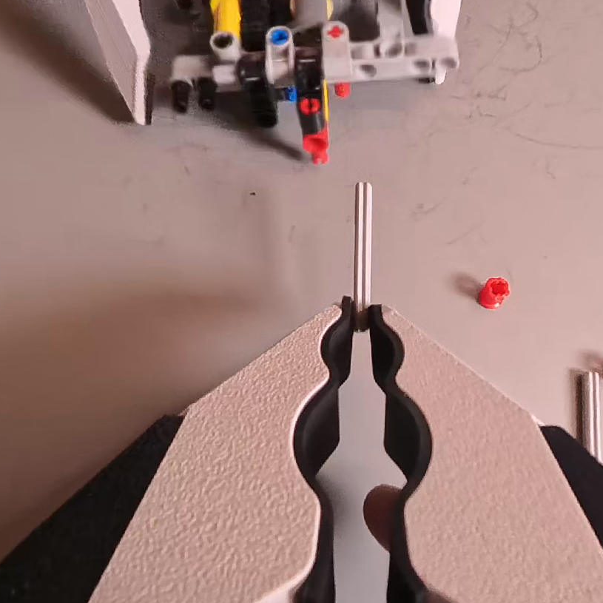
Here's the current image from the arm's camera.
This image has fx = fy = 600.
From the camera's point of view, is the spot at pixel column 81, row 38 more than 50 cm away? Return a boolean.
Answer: false
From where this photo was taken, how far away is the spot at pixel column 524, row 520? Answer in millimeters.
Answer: The spot at pixel column 524, row 520 sits about 72 mm away.
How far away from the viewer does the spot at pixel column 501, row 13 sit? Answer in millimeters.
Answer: Maybe 219 mm.
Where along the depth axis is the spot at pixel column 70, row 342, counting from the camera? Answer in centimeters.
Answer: Somewhere near 17.6 cm.
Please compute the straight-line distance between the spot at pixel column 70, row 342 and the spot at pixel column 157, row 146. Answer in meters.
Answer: My estimate is 0.067 m.
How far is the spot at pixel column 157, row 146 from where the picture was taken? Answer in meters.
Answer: Roughly 0.200 m from the viewpoint.
